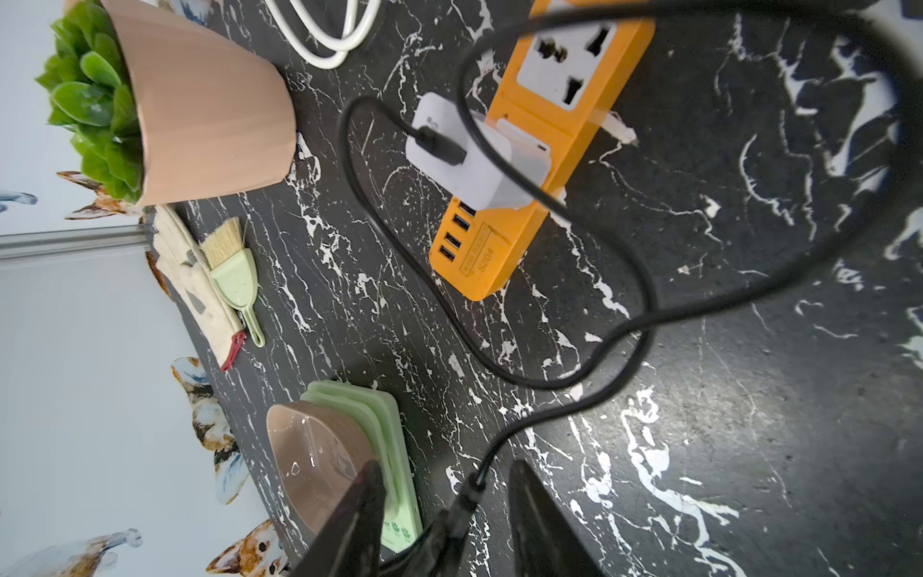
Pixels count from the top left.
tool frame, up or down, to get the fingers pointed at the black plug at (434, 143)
For pointing at the black plug at (434, 143), the required vertical shift in gripper coordinates is up.
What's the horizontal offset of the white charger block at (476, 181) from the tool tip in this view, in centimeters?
Roughly 1.0 centimeters to the right for the white charger block at (476, 181).
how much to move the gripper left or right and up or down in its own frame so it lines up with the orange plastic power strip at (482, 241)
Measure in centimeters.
The sideways and vertical offset from the gripper's axis to the orange plastic power strip at (482, 241) is 1.9 centimeters to the right and 2.6 centimeters up.
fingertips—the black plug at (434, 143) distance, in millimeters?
The black plug at (434, 143) is 112 millimeters away.
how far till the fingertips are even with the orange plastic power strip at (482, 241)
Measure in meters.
0.127 meters forward.
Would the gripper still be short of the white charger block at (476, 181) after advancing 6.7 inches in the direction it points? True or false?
False
